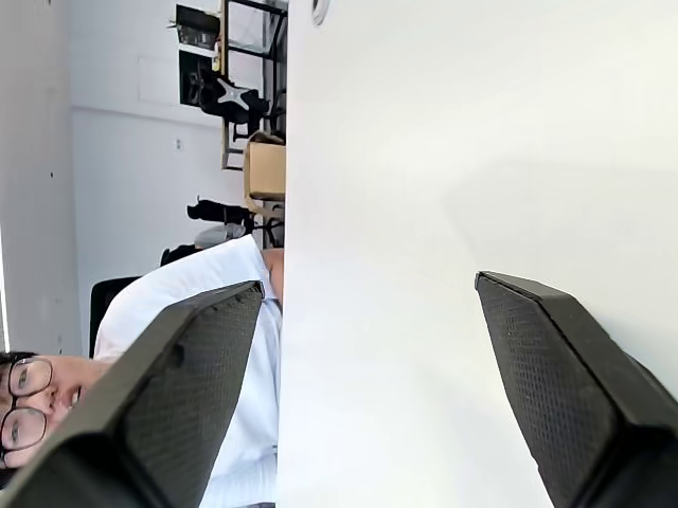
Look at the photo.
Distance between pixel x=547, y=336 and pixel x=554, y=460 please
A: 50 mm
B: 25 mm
B
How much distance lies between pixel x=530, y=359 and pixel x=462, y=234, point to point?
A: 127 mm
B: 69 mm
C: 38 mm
B
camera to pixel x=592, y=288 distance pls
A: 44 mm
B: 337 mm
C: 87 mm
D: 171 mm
C
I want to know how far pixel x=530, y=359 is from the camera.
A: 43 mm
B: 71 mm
B
